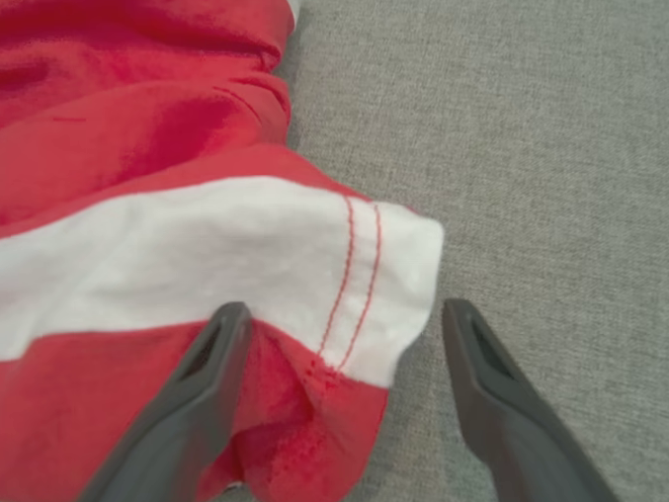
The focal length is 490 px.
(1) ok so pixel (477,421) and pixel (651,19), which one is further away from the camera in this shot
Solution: pixel (651,19)
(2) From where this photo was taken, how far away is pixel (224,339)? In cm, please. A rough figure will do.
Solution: 9 cm
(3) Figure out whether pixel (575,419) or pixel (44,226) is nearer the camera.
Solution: pixel (44,226)
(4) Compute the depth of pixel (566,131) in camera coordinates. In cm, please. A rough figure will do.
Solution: 17 cm
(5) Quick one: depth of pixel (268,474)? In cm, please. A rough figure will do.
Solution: 11 cm
